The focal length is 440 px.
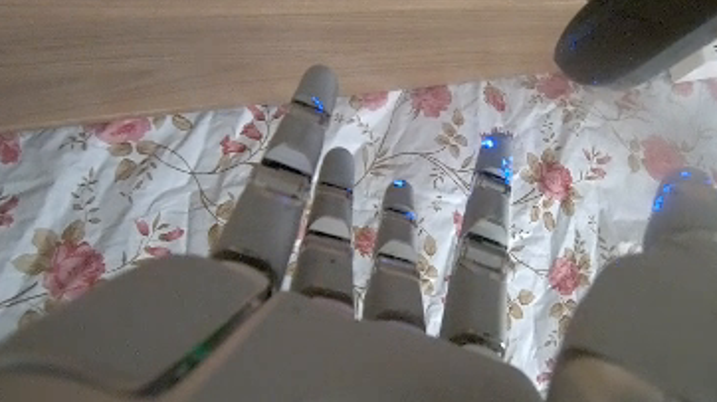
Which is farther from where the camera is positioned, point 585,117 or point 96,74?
point 585,117

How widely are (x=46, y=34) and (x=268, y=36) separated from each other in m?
0.165

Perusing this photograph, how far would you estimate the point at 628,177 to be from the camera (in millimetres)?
597

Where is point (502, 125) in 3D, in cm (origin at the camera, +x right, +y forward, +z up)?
(21.2, 62.1, 10.2)

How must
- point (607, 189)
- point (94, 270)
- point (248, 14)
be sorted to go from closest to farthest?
point (248, 14)
point (94, 270)
point (607, 189)

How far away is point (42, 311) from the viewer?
0.523 meters

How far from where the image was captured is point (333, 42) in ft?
1.624

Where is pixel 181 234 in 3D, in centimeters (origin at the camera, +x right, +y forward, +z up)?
(-18.9, 55.2, -3.6)

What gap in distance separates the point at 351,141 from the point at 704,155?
588 millimetres

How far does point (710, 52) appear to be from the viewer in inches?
25.68

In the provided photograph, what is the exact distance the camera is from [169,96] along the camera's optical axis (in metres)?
0.537

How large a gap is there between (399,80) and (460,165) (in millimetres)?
133

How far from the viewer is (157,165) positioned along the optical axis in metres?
0.569

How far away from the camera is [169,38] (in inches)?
17.67

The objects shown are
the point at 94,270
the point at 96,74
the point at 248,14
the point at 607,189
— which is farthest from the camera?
the point at 607,189

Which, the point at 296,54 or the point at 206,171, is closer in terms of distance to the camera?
the point at 296,54

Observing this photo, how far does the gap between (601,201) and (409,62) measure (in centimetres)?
32.9

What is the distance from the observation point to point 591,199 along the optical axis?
58.6cm

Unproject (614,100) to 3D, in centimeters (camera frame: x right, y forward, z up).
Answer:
(42.2, 66.2, 15.6)

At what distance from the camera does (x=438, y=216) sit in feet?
1.884

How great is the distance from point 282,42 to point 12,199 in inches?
12.44

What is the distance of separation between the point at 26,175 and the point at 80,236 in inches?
3.11
